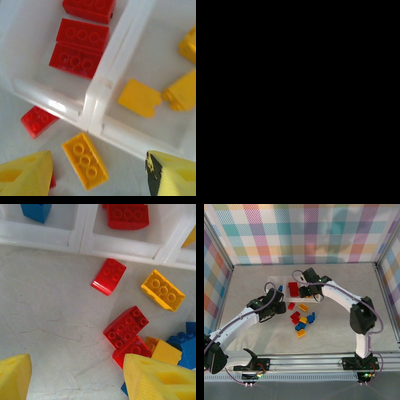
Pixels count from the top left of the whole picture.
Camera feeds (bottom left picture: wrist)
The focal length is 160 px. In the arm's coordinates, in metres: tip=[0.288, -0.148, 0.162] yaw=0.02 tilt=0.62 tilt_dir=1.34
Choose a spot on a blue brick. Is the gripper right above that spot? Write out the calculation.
Blue brick: at (36, 209)
Spot straight below the gripper: (59, 339)
Gap right in the image ≈ -0.035 m
Gap up in the image ≈ 0.170 m
Image right, in the arm's axes = (cos(yaw), sin(yaw)) = (cos(0.02), sin(0.02)) = (1.000, 0.020)
Image up, in the arm's axes = (-sin(yaw), cos(yaw)) = (-0.020, 1.000)
Move = gap right × image right + gap up × image up = -0.035 × (1.000, 0.020) + 0.170 × (-0.020, 1.000) = (-0.038, 0.169) m
Target = tip + move = (0.288, -0.148) + (-0.038, 0.169) = (0.250, 0.021) m
Length of the move = √((-0.038)² + 0.169²) = 0.173 m
Lined up (within 0.02 m)? 0.173 ≥ 0.02, so no
